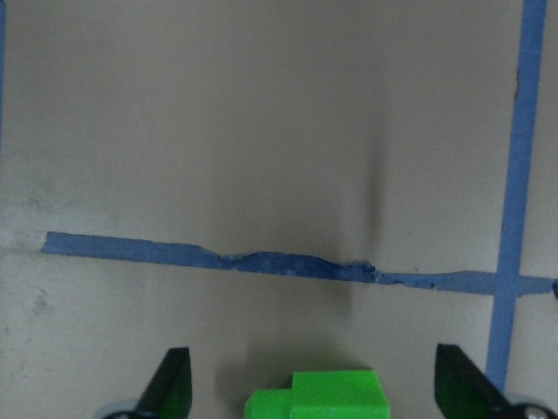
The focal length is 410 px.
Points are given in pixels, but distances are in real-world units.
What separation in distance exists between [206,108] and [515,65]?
0.134 m

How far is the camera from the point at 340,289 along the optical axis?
0.597 feet

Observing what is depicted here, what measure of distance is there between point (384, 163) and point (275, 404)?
4.35 inches

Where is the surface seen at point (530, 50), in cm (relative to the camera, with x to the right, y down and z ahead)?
(10.6, -6.8, 17.1)

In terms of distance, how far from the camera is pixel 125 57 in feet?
0.586

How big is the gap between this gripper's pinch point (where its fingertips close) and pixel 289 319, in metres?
0.026

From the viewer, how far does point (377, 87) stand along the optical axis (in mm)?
175

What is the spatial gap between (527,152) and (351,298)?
9.9cm

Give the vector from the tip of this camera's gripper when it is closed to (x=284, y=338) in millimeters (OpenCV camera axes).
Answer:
(-10, 1, 24)

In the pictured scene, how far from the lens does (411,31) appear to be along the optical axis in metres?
0.173

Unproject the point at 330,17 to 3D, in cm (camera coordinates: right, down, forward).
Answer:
(2.1, -8.2, 17.4)

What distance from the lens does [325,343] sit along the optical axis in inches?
7.24

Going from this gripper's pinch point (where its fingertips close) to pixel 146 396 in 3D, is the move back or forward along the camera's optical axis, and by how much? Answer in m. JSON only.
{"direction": "back", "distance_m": 0.047}

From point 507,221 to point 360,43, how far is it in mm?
100

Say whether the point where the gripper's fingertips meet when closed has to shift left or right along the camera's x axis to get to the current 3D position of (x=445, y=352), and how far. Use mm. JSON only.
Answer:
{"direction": "right", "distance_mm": 44}

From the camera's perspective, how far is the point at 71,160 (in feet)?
0.600

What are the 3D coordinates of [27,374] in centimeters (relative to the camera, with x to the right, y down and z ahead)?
(-12.1, 7.8, 19.2)

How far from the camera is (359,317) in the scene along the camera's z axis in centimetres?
18.2

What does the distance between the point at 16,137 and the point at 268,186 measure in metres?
0.117

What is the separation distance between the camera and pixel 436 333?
182mm

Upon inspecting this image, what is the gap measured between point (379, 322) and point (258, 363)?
58 millimetres

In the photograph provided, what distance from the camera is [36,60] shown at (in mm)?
180
